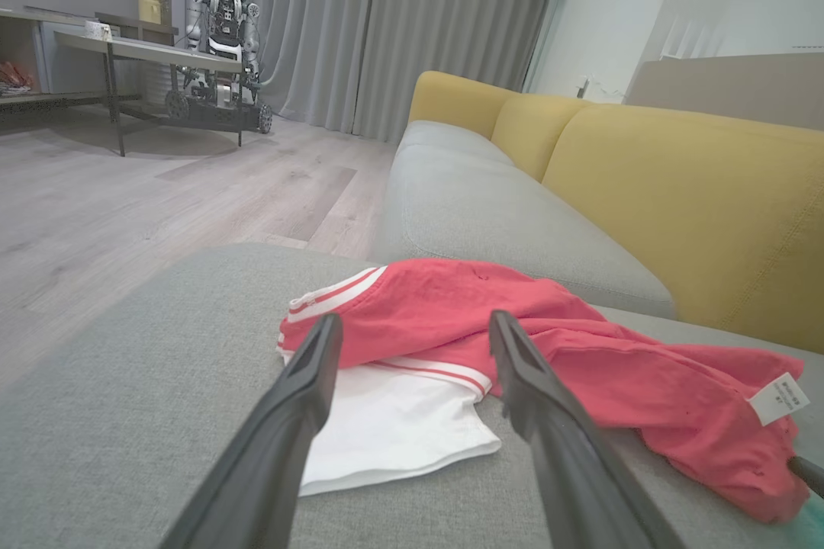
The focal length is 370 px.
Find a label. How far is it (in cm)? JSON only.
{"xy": [780, 399], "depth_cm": 22.8}
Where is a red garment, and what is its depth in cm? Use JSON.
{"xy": [414, 306], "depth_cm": 28.5}
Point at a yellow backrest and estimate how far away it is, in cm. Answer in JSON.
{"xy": [750, 207], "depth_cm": 62.6}
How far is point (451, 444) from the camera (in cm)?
22.6
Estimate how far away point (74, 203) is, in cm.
115.6
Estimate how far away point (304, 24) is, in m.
3.128
